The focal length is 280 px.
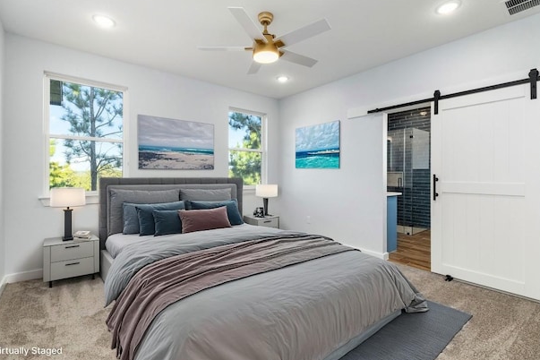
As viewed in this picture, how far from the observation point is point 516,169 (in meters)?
2.83

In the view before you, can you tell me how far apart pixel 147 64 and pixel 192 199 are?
1987 millimetres

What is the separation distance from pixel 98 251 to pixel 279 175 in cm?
337

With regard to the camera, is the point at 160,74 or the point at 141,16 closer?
the point at 141,16

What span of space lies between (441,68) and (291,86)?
2.26 metres

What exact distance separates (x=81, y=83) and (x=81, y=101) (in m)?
0.23

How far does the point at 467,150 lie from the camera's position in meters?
3.16

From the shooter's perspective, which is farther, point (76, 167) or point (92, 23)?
point (76, 167)

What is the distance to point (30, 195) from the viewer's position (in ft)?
10.5

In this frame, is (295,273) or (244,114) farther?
(244,114)

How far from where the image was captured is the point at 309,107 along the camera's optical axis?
16.5 ft

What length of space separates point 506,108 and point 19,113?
5261 millimetres

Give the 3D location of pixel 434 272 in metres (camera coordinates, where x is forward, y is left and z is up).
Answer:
(3.46, -2.03, -1.14)

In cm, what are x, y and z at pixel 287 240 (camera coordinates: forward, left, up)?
(266, -16, -57)

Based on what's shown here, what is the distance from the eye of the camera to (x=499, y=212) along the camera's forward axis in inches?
116

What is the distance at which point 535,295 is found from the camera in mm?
2712

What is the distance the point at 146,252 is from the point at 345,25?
2.90 meters

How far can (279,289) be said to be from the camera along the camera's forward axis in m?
1.69

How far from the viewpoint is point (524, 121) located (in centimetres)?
276

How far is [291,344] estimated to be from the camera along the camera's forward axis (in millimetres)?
1481

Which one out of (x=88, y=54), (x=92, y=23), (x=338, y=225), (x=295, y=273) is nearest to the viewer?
(x=295, y=273)

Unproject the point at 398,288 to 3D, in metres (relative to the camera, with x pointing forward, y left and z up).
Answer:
(2.28, -1.04, -0.88)

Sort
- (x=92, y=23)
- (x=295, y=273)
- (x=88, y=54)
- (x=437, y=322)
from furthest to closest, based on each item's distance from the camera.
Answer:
1. (x=88, y=54)
2. (x=92, y=23)
3. (x=437, y=322)
4. (x=295, y=273)
